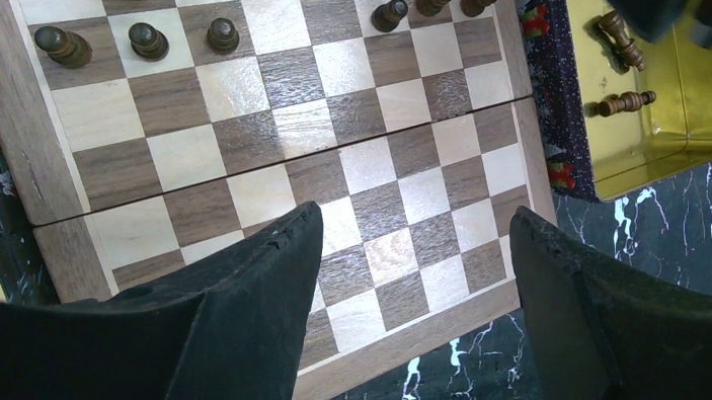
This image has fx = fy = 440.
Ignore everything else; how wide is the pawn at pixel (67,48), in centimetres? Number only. 1.4
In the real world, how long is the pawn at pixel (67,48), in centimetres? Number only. 2.5
